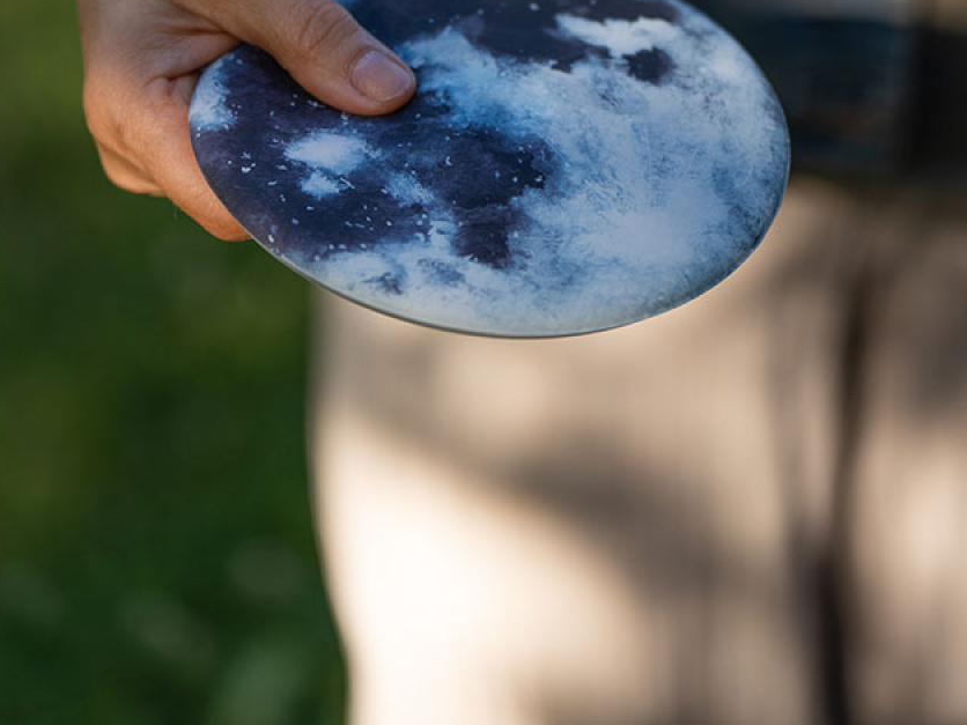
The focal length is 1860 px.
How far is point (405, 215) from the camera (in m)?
0.532
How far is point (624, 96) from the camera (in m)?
0.575
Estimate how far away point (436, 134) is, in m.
0.556
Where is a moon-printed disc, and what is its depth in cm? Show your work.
Position in the image: (509, 153)
Endpoints: (199, 153), (787, 148)
Apparent size = √((787 - 199)² + (153 - 148)²) = 588 px
True size ≈ 17.5 cm
Distance from the camera = focal length · true size / apparent size = 1860 · 17.5 / 588 = 55.4 cm
